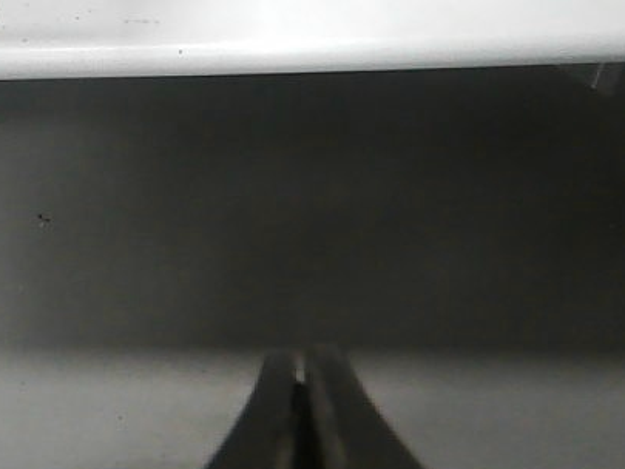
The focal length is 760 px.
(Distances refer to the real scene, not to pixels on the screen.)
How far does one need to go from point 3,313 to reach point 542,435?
2.686 ft

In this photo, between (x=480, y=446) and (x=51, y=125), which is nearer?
(x=480, y=446)

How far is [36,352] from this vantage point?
1170mm

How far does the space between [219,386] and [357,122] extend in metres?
0.453

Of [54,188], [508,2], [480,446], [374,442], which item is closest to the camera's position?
[374,442]

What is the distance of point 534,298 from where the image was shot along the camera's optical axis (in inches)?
43.18

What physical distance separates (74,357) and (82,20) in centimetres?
82.9

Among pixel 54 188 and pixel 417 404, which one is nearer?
pixel 417 404

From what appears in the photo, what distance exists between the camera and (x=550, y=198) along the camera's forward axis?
1131 mm

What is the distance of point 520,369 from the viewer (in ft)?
3.521

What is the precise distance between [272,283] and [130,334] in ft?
0.756

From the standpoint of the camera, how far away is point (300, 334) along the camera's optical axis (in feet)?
3.700

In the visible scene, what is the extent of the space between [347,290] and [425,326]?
0.123m

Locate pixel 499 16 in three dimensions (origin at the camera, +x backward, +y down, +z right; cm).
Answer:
(-40.6, -11.7, 10.0)

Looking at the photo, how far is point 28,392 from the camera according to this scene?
1154mm

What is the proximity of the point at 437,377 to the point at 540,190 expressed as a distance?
0.316 m

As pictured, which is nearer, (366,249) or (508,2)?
(508,2)

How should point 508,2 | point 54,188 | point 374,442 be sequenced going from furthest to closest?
point 54,188
point 508,2
point 374,442

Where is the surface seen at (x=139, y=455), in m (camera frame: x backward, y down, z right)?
(-1.113, 0.320, -0.250)

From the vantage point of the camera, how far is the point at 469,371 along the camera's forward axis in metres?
1.079

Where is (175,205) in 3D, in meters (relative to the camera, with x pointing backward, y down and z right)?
(-1.204, -0.046, -0.219)

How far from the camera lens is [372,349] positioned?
43.43 inches

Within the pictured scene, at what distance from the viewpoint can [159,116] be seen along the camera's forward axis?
123.6cm
